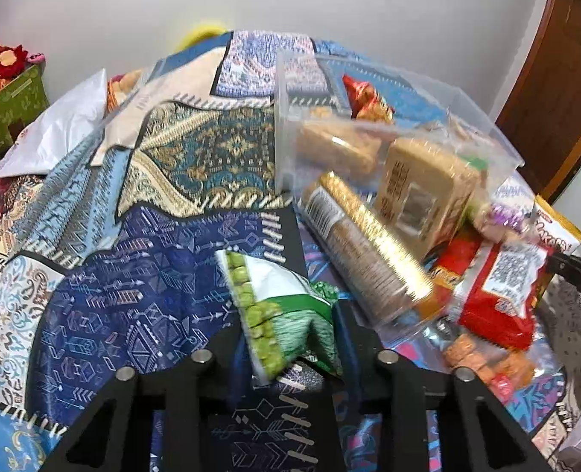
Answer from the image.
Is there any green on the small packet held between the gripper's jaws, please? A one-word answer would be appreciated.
Yes
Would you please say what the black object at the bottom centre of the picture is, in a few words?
A black robotic gripper
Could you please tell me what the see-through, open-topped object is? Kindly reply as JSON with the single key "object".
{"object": "clear plastic bin"}
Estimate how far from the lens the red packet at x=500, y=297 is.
106mm
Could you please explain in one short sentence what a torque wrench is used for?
A torque wrench is used to tighten a bolt or nut to a specific torque.
